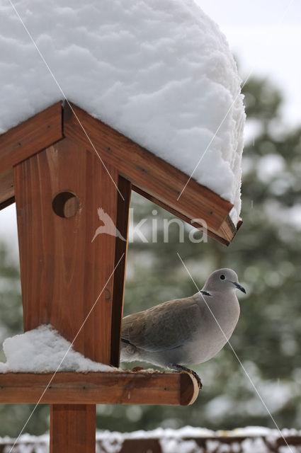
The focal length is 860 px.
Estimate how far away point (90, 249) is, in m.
1.041
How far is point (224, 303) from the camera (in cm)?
113.6
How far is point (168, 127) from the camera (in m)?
0.993
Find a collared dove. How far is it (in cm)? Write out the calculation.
Pixel: (184, 325)
Endpoints: (120, 359), (245, 291)
Apparent size = √((245 − 120)² + (359 − 291)²) = 142 px
Real size ≈ 19.0 cm
Depth = focal length × real size ÷ apparent size = 860 × 19.0 ÷ 142 = 115.1 cm
